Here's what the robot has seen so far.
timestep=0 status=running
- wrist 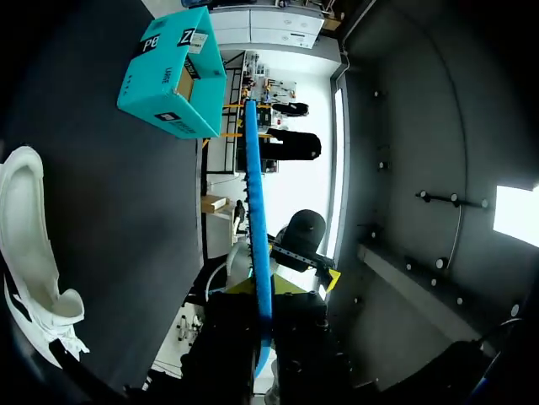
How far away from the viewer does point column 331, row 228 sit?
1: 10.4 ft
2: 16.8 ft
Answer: 1: 10.4 ft
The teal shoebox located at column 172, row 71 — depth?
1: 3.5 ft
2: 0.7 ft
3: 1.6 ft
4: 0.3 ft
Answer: 2: 0.7 ft
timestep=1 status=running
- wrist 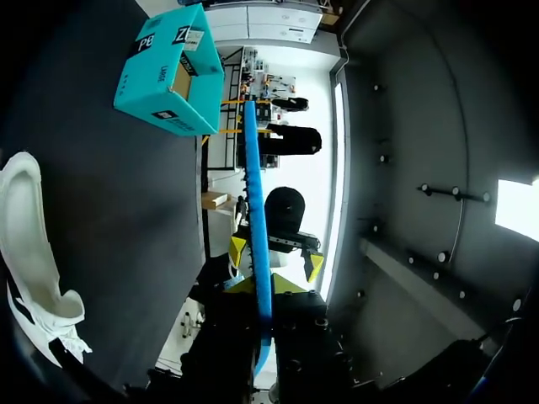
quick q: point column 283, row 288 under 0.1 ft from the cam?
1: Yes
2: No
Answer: 2: No
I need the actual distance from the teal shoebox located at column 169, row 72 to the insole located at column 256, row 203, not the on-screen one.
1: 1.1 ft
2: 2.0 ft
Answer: 1: 1.1 ft
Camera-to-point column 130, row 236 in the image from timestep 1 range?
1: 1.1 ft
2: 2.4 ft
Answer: 1: 1.1 ft
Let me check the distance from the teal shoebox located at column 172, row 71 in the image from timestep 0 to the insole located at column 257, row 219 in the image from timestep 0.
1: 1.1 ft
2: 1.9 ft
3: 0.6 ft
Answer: 1: 1.1 ft
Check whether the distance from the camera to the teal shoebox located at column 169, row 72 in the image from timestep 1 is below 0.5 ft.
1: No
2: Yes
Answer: 1: No
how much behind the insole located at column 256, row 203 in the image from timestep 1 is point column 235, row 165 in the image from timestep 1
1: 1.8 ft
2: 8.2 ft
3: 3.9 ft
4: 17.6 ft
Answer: 2: 8.2 ft
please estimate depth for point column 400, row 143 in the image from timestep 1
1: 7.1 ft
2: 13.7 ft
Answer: 1: 7.1 ft
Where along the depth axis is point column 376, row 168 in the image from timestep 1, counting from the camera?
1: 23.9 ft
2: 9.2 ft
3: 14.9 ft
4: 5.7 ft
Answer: 2: 9.2 ft
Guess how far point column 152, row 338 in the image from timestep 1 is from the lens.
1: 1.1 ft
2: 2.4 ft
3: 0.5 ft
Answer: 1: 1.1 ft
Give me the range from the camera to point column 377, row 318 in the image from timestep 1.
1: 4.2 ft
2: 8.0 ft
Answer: 2: 8.0 ft
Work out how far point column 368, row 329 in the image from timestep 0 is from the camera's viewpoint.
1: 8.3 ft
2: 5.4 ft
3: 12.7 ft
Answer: 1: 8.3 ft
